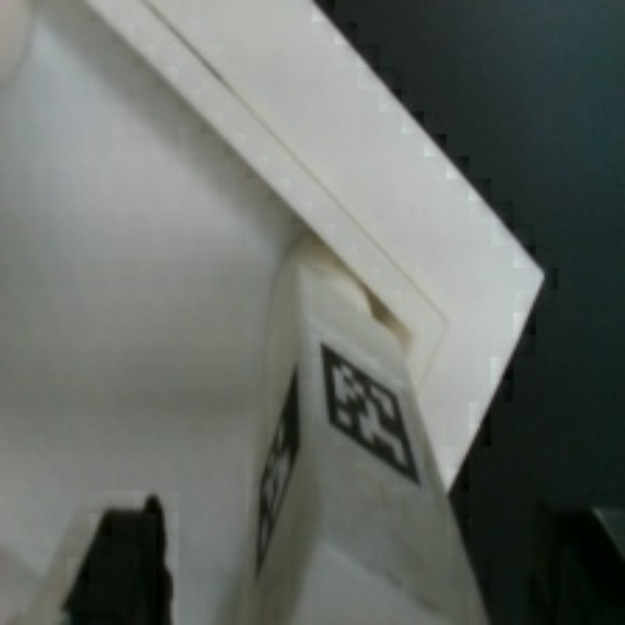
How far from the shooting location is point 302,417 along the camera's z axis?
7.7cm

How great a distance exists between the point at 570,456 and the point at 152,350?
159 mm

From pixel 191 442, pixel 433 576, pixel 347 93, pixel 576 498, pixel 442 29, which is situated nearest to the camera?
pixel 433 576

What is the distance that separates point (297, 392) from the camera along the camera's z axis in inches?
3.32

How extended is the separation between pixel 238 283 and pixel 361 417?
0.072 m

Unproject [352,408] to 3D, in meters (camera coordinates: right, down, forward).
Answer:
(0.007, 0.011, 0.087)

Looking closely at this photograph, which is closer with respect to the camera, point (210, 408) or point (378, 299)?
point (378, 299)

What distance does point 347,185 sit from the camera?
11.6 centimetres

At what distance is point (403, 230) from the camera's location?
120 mm

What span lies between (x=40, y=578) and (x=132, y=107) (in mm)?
107

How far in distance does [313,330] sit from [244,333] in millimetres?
56

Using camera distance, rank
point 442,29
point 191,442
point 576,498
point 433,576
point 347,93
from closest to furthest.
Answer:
1. point 433,576
2. point 347,93
3. point 442,29
4. point 191,442
5. point 576,498

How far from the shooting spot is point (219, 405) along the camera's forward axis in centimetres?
15.6

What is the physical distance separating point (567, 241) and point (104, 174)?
15.5 cm

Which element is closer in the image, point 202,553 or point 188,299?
point 188,299

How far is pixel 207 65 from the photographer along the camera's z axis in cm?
10.8

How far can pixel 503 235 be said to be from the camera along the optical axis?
123 millimetres

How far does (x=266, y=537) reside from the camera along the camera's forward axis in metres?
0.071

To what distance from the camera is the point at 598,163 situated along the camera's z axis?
151 millimetres

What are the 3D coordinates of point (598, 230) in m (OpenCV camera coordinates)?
(0.099, -0.015, 0.156)

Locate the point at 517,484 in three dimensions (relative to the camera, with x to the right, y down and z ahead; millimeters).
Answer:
(79, 39, 174)

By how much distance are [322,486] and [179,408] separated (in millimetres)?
102

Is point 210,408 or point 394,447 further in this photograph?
point 210,408
